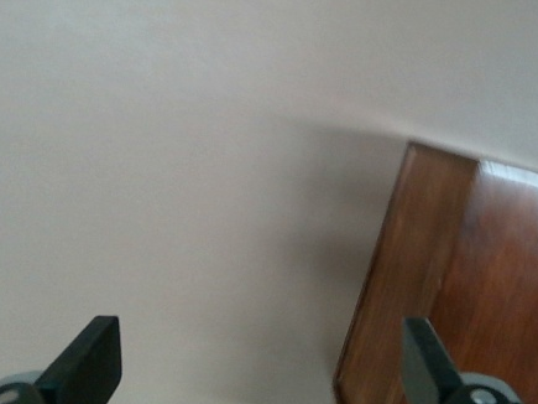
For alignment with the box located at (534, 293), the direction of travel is right.
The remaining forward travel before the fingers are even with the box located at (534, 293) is 25.1 cm.
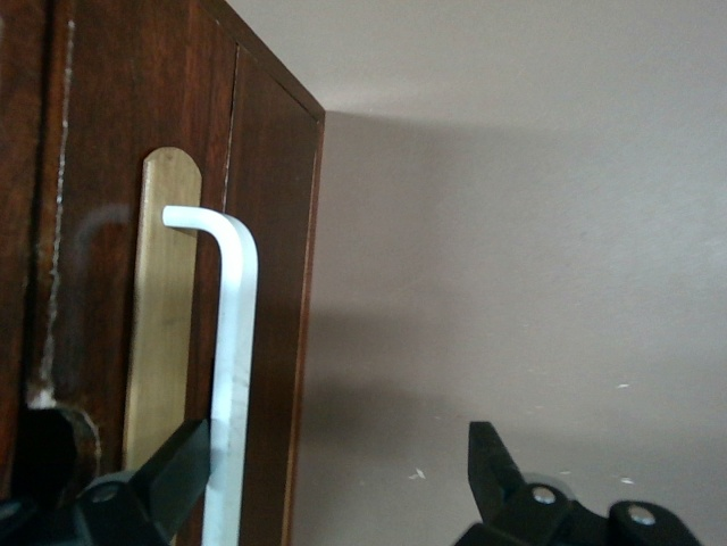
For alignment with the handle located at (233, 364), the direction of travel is left.
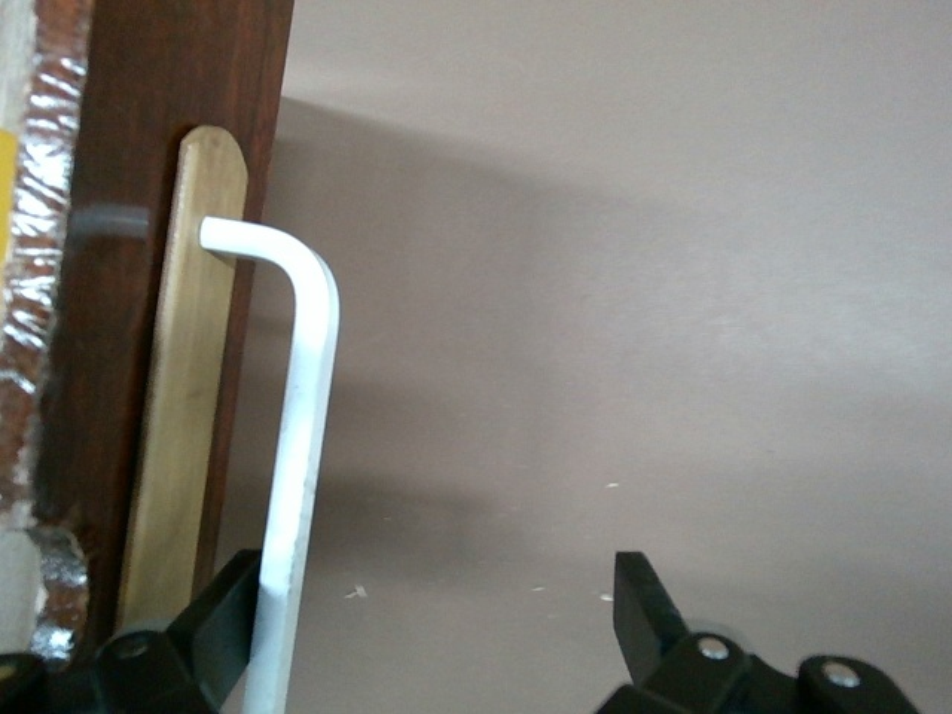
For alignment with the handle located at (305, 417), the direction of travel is left.
